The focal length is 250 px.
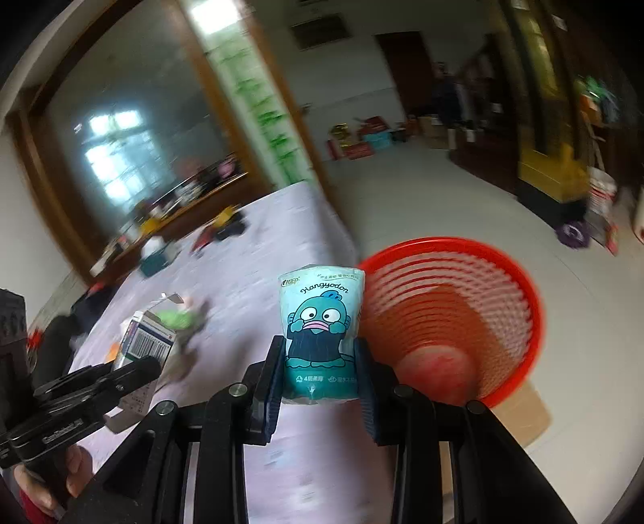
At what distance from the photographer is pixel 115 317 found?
23.69 inches

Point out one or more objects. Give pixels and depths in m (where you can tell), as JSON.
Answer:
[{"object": "medicine box", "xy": [147, 343], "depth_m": 0.144}, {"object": "red mesh basket", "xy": [451, 319]}, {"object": "teal cartoon tissue pack", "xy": [321, 327], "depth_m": 0.112}]

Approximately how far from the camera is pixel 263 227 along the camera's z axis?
586 millimetres

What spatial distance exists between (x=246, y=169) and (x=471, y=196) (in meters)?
1.799

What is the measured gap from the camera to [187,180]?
1.015 m

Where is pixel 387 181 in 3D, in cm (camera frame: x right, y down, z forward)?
(77.0, -107.4, 251.0)

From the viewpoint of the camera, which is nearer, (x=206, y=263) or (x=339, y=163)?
(x=206, y=263)

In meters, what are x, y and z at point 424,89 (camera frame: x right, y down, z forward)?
(1.915, -3.399, 3.153)

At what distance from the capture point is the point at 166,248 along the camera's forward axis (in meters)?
0.696

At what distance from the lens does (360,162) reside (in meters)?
3.403

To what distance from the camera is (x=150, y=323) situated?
0.146m

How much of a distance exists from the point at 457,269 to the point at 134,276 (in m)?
1.108

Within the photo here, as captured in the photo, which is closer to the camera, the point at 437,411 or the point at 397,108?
the point at 437,411

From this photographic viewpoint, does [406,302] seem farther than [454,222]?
No

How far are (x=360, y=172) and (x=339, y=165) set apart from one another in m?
0.733

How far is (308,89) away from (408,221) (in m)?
3.306

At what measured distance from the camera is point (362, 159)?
3.473m

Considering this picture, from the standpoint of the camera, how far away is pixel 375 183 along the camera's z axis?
8.467 feet
